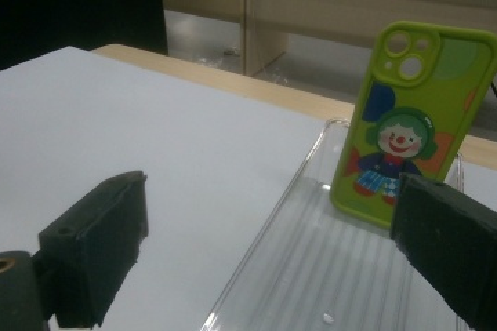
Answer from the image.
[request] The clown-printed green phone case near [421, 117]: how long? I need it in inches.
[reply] About 5.9 in
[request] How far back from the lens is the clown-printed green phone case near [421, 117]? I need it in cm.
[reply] About 21.2 cm
